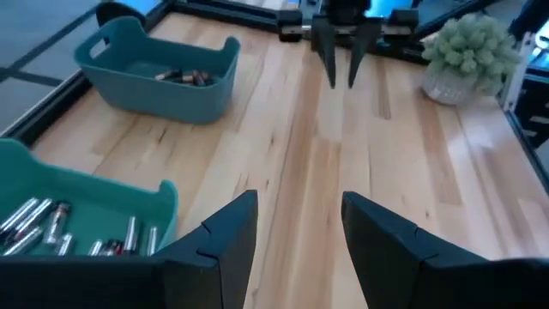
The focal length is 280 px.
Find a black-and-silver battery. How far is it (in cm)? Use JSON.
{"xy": [54, 231], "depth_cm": 28.4}
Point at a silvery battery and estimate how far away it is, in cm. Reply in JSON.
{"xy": [43, 210], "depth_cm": 29.7}
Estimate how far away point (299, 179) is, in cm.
35.3
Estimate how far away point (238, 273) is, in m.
0.07
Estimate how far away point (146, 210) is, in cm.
30.3
